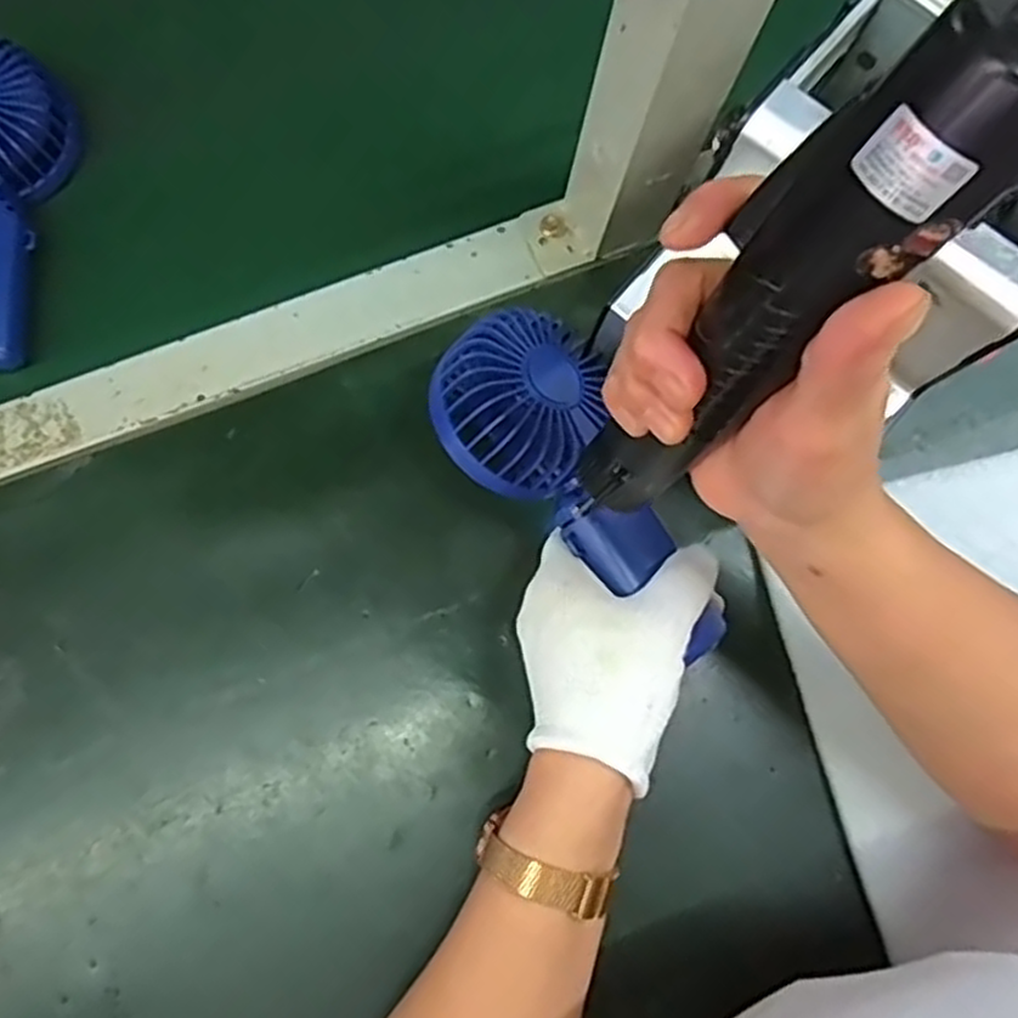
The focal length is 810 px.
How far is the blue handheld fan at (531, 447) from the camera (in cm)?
37.3
